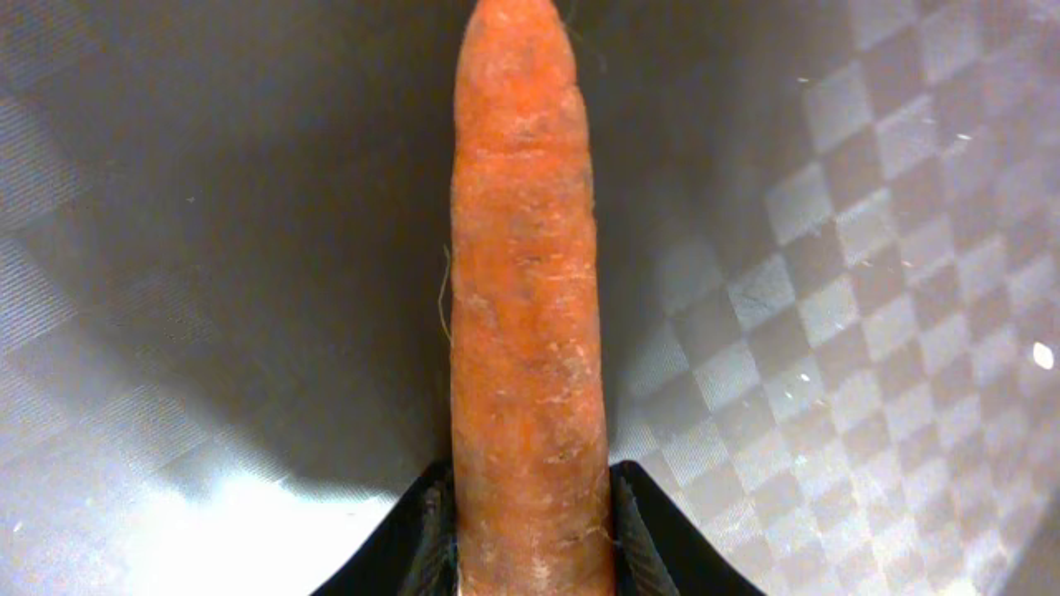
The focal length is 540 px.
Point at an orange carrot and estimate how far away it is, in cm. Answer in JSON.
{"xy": [527, 394], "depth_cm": 7.3}
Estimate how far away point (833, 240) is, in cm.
10.2
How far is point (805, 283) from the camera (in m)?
0.103
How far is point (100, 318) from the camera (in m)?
0.073
